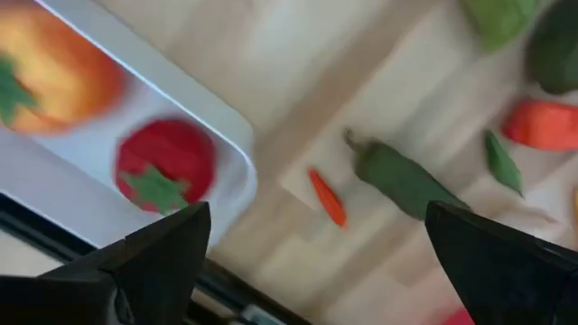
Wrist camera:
| gap fingertips the red tomato near [164, 166] (inches) | 4.6 |
